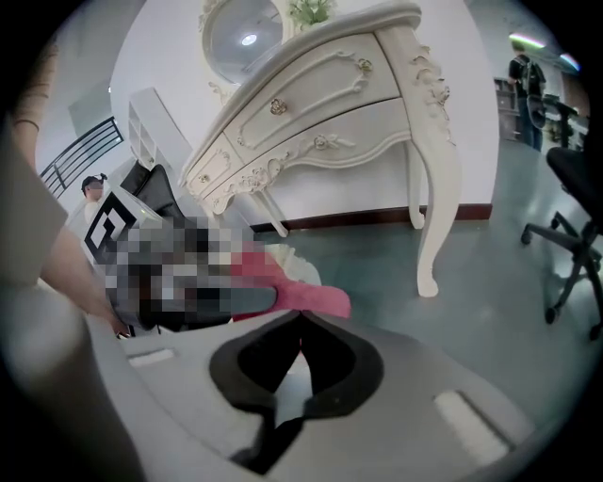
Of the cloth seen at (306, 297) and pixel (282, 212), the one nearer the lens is the cloth seen at (306, 297).
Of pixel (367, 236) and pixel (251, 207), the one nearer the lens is pixel (367, 236).
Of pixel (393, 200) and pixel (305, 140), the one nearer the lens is pixel (305, 140).
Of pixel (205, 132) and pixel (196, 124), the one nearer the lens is pixel (205, 132).
